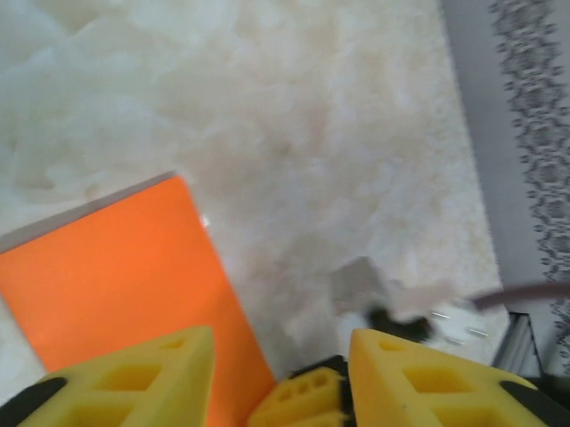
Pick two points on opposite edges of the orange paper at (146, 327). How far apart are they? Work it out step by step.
Actual size ≈ 9.2 cm
Edges: (57, 369), (231, 288)
Apparent size = sqrt((231 - 57)^2 + (369 - 288)^2) = 192 px
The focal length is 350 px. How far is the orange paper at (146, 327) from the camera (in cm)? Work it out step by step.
Distance = focal length * actual size / apparent size = 350 * 9.2 / 192 = 16.8 cm
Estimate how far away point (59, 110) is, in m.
0.156
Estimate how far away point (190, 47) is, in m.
0.206
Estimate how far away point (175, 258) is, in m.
0.187
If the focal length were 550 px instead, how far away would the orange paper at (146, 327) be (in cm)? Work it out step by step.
Distance = focal length * actual size / apparent size = 550 * 9.2 / 192 = 26.4 cm
